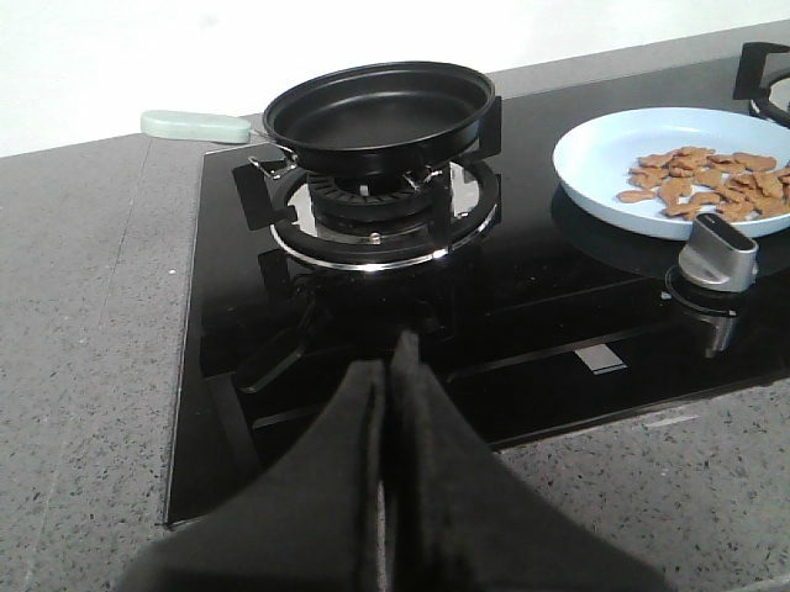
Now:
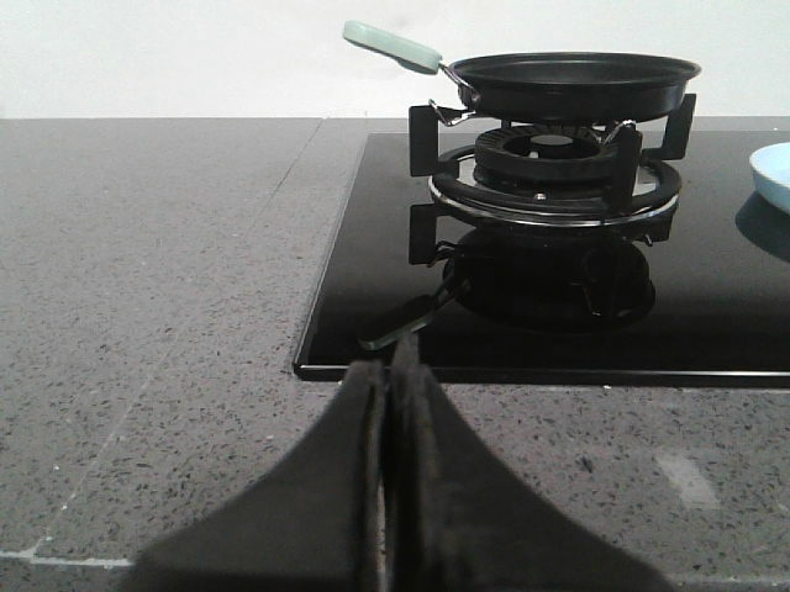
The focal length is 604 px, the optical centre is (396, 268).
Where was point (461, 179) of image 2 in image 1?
[300, 222]
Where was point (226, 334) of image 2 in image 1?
[95, 489]
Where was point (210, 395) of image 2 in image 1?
[93, 573]
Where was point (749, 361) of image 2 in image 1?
[553, 409]
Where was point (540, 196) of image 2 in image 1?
[375, 237]
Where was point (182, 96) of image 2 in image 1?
out of view
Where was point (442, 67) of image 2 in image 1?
[254, 135]
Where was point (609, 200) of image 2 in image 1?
[434, 237]
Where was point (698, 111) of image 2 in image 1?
[518, 62]
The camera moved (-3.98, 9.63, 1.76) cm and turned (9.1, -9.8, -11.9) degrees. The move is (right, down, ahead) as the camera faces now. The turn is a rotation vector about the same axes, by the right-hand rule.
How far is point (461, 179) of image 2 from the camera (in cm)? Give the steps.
Match in image 1: (300, 222)
Lens distortion: small
With the camera's turn undone = (300, 222) rotated by (-9.1, 9.8, 11.9) degrees = (405, 310)
Parallax in y = 310 - 179 = 131 px
Pixels from centre = 310 - 268 = 42 px
Depth = (focal length * move down - pixels from centre * move ahead) / parallax = (604 * 9.63 - 42 * 1.76) / 131 = (5816.52 - 73.92) / 131 = 5742.6 / 131 = 43.8 cm
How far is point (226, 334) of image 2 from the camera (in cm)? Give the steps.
Match in image 1: (95, 489)
Lens distortion: small
With the camera's turn undone = (95, 489) rotated by (-9.1, 9.8, 11.9) degrees = (153, 525)
Parallax in y = 525 - 334 = 191 px
Pixels from centre = 525 - 268 = 257 px
Depth = (focal length * move down - pixels from centre * move ahead) / parallax = (604 * 9.63 - 257 * 1.76) / 191 = (5816.52 - 452.32) / 191 = 5364.2 / 191 = 28.1 cm
